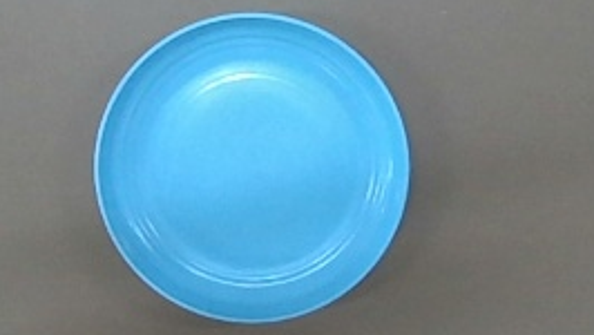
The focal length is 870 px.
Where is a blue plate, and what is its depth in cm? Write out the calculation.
Pixel: (251, 152)
Edges: (97, 168), (407, 168)
Apparent size = 407 − 97 = 310 px
Actual size ≈ 19.6 cm
Depth = focal length × actual size / apparent size = 870 × 19.6 / 310 = 55.0 cm
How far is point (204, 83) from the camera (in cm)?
55.5
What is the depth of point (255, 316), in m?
0.555
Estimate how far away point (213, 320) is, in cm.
57.8
